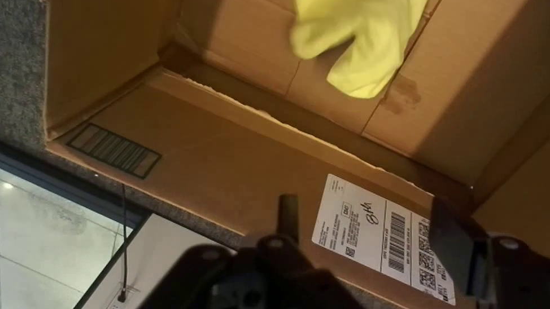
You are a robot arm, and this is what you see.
ok so the spot at (59, 291) and the spot at (449, 39), which one is further away from the camera in this shot
Tell me briefly.
The spot at (59, 291) is deeper.
What's the distance from my viewpoint to the cloth at (372, 8) in centimeters? Round it. Tell me briefly.
It's roughly 45 cm from the lens.
Is the distance from the camera to the spot at (6, 297) smaller than the distance from the camera to the spot at (177, 104)?
No.
Say whether the spot at (368, 32) sits closer to the lens than the spot at (121, 157) does.
No.
what's the real distance the spot at (449, 39) to the cloth at (372, 8)
Answer in centimeters. Round it. Tell me briefly.
Just about 11 cm.
Estimate the distance that separates the spot at (177, 104) and the spot at (6, 297). Answer in centimeters. Round it. Tell me briefly.
Somewhere around 264 cm.
What distance is the spot at (256, 11) from the camera at in centimeters? Round it. Tell me briefly.
About 53 cm from the camera.
